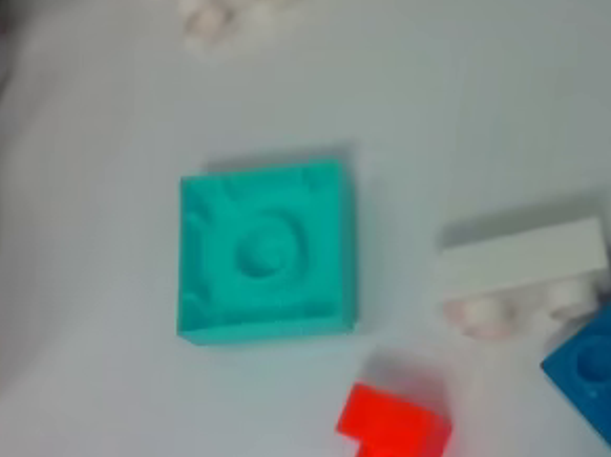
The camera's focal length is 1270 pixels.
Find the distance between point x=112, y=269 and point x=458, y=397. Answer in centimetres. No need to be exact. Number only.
8
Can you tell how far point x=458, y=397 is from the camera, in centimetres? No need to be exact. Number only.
23
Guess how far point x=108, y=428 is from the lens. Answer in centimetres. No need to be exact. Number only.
25
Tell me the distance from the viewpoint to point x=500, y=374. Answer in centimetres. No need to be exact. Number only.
23
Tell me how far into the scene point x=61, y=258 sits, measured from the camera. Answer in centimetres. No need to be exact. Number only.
27
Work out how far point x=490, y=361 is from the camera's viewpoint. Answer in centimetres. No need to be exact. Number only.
23
